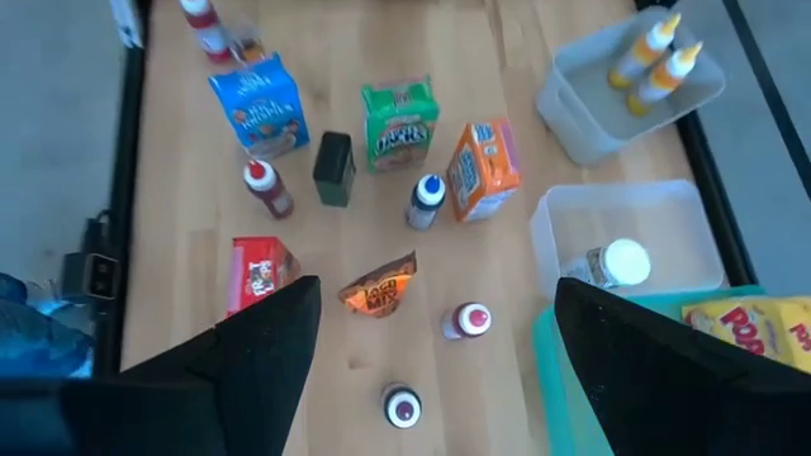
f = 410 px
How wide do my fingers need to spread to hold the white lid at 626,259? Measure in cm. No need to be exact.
My estimate is 5 cm.
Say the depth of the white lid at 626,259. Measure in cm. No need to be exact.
It's about 39 cm away.
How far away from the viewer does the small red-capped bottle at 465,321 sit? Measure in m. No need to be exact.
It's roughly 0.38 m from the lens.
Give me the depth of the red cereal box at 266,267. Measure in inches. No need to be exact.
Looks like 14 in.
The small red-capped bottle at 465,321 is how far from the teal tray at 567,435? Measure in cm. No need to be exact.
It's about 16 cm.
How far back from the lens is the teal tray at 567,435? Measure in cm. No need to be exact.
41 cm or so.
